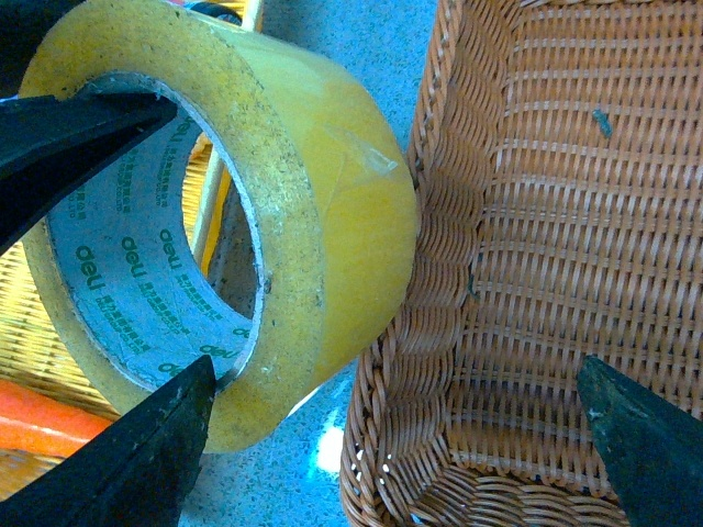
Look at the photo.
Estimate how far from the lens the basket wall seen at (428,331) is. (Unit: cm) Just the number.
22
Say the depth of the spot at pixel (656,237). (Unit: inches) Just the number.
9
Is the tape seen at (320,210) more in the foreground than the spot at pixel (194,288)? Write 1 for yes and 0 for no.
1
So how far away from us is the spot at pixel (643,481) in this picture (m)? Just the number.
0.08
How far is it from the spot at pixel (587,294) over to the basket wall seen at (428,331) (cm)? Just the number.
8
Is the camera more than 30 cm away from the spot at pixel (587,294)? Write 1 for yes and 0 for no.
0
